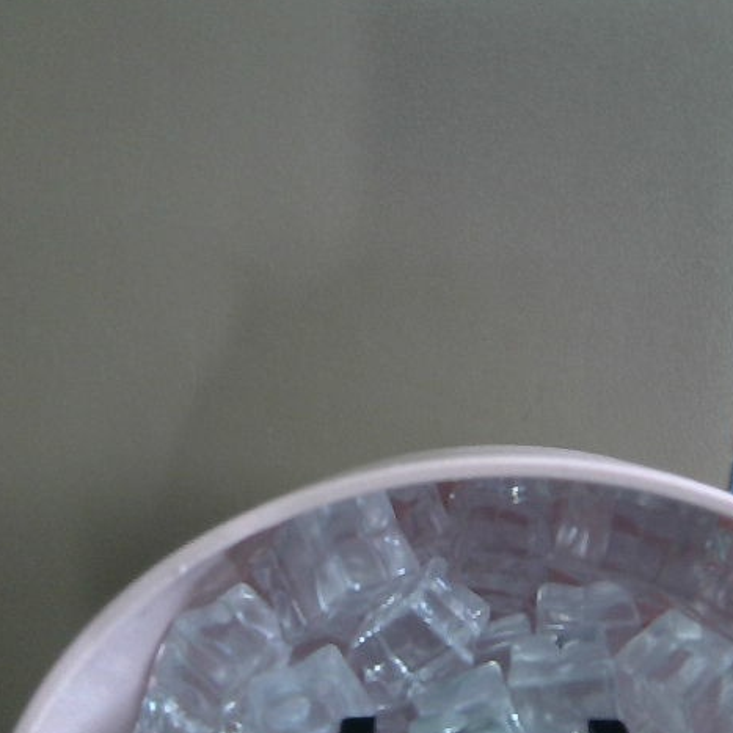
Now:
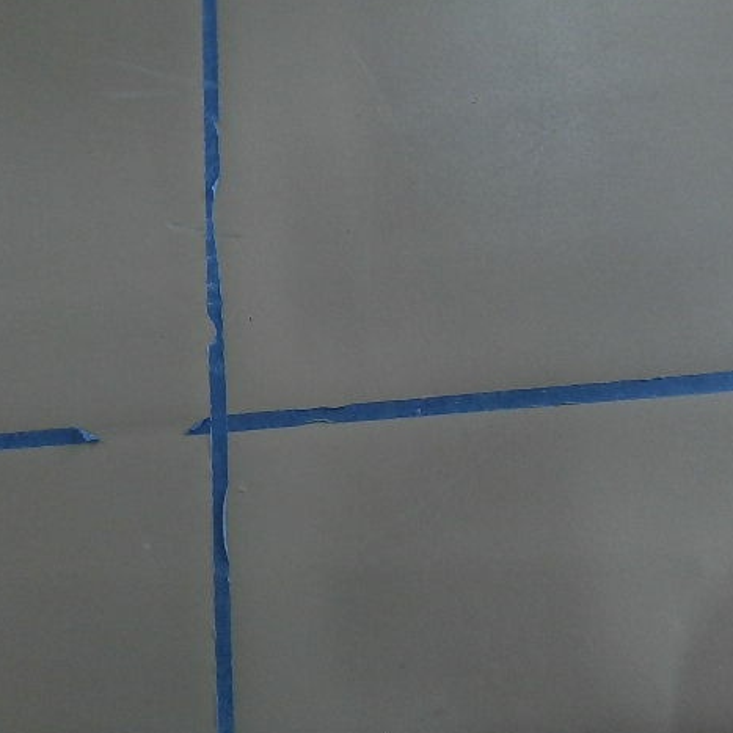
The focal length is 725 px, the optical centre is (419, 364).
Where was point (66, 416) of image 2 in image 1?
out of view
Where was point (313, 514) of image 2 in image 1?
out of view
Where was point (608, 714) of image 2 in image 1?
[70, 460]
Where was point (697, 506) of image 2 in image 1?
[253, 155]
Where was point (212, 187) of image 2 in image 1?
out of view
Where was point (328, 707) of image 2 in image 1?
out of view
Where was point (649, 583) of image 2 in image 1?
[158, 270]
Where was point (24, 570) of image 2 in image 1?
out of view
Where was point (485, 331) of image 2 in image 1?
out of view
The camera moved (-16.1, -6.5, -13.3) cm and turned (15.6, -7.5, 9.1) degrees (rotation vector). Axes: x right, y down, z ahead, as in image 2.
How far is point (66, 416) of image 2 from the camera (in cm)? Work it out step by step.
Same point in image 1: out of view, so can't triangulate
Estimated depth ≈ 42.5 cm
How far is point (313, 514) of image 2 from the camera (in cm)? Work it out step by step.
Same point in image 1: out of view, so can't triangulate
Estimated depth ≈ 39.1 cm
